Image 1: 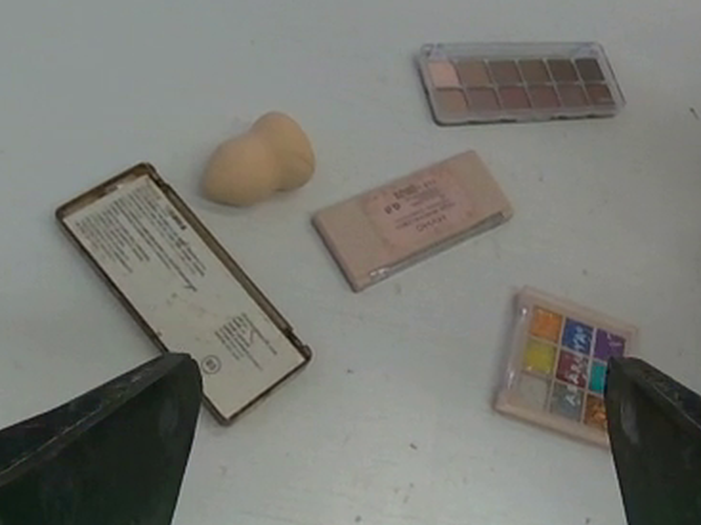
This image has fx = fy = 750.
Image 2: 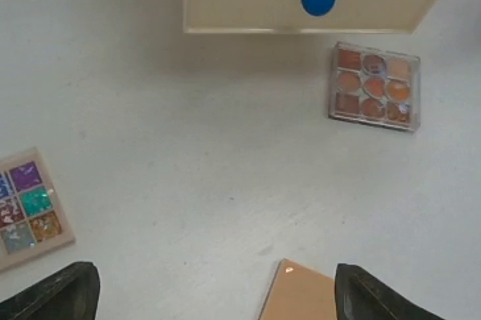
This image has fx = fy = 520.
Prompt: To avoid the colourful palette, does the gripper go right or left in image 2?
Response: Right

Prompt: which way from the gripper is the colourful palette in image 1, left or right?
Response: Right

